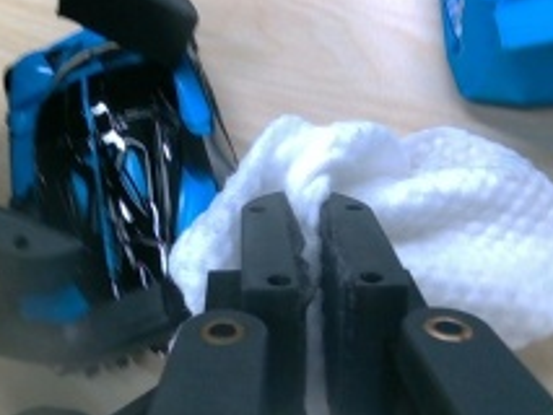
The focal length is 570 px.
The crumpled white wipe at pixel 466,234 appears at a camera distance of 10.2 cm.
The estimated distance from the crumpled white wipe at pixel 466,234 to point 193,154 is 7.0 cm.
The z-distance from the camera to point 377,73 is 18.5 cm.
